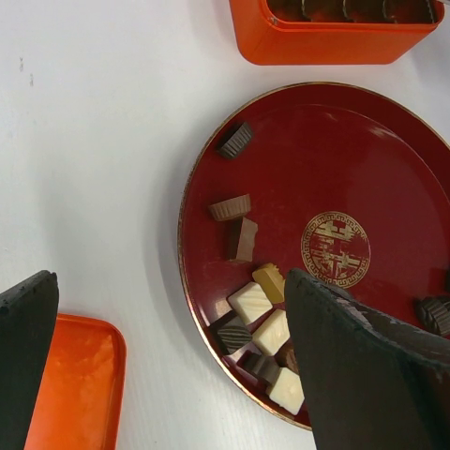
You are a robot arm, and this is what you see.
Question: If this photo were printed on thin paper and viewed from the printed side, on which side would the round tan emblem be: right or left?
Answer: Right.

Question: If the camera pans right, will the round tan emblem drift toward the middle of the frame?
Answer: Yes.

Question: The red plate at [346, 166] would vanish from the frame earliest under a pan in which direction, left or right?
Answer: Left.

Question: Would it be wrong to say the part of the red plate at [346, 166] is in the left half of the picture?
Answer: Yes.

